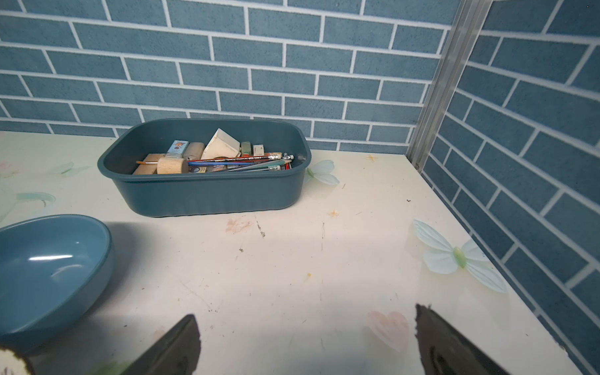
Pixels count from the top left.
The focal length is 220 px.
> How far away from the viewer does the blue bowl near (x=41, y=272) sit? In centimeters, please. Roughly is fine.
20
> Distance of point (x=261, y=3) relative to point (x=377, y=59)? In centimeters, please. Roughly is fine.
21
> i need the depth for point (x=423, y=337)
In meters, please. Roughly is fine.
0.09
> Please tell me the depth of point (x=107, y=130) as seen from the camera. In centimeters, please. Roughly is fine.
48
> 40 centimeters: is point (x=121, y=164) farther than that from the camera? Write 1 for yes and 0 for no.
0
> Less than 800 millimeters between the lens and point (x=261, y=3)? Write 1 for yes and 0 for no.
1
